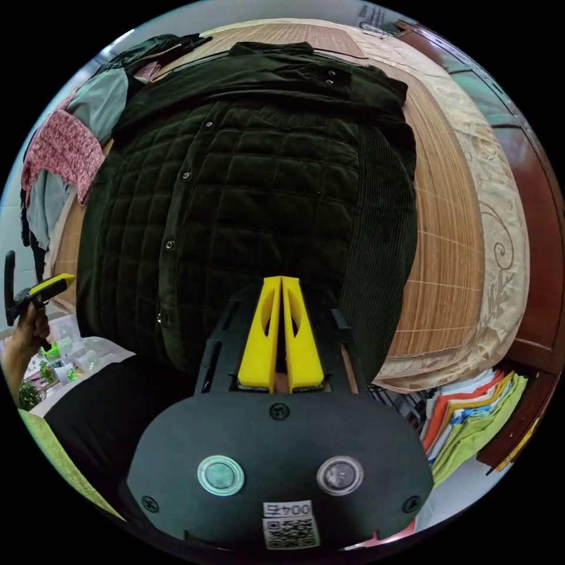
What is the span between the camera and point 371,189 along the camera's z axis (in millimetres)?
158

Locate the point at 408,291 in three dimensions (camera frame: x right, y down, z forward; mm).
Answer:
(170, 9, 185)

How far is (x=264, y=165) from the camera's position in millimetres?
163

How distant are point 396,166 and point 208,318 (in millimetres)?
302

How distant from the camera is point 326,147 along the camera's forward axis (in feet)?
0.515

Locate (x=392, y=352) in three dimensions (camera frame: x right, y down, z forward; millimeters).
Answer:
(153, 95, 190)

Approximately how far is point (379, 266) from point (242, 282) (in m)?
0.155

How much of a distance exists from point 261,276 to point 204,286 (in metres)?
0.068

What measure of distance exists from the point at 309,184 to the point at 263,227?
73 millimetres

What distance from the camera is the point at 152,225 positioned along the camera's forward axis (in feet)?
0.577

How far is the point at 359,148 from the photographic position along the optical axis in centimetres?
15.6

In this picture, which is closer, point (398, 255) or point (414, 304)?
point (398, 255)

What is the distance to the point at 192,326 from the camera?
182 mm

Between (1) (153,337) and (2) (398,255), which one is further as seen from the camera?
(1) (153,337)

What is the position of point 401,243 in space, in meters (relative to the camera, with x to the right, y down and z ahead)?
(0.131, -0.046, 0.152)

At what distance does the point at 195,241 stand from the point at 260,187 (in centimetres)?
9.8

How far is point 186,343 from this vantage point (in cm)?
18.5

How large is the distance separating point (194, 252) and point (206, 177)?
97 millimetres

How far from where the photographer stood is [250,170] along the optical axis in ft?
0.538

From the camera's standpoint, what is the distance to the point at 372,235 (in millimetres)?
164
